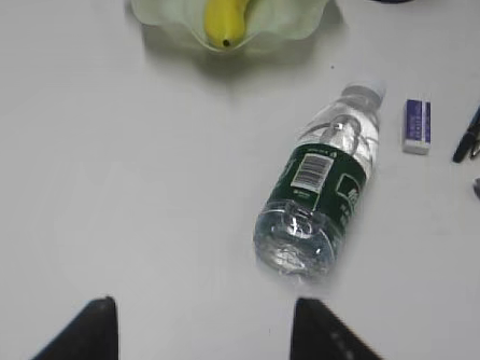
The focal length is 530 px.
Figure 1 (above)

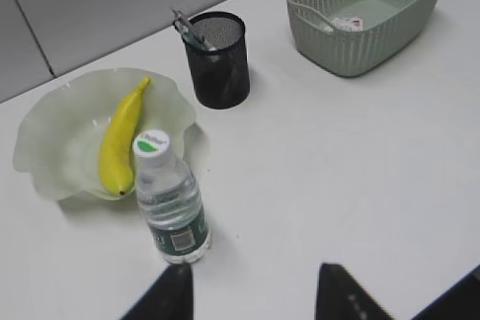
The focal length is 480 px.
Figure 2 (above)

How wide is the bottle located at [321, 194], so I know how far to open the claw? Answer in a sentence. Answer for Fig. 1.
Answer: The width of the bottle located at [321, 194] is 5.6 cm.
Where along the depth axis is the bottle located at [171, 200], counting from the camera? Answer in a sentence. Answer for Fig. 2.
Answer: The depth of the bottle located at [171, 200] is 42.3 cm.
